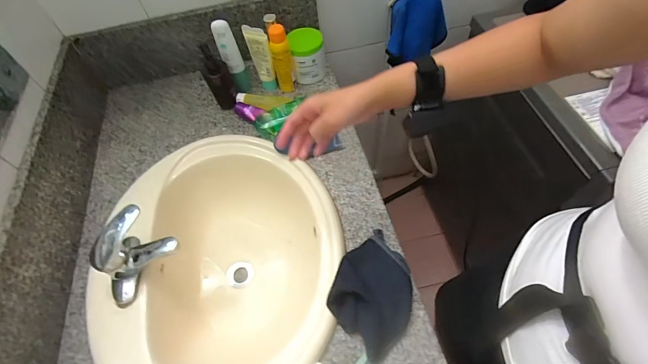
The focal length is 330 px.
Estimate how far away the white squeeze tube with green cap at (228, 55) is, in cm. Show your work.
Endpoints: (217, 19), (245, 92)
Physical size ≈ 18.1 cm
Size in pixels = √((245 - 217)² + (92 - 19)²) = 78 px
Distance from the camera = focal length · physical size / size in pixels = 330 · 18.1 / 78 = 76.6 cm
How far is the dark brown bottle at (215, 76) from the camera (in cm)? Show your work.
Endpoints: (199, 43), (234, 106)
Physical size ≈ 16.2 cm
Size in pixels = √((234 - 199)² + (106 - 43)²) = 72 px
Distance from the camera = focal length · physical size / size in pixels = 330 · 16.2 / 72 = 74.2 cm
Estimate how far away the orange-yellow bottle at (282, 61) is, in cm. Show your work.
Endpoints: (273, 23), (290, 92)
Physical size ≈ 16.4 cm
Size in pixels = √((290 - 273)² + (92 - 23)²) = 71 px
Distance from the camera = focal length · physical size / size in pixels = 330 · 16.4 / 71 = 76.2 cm
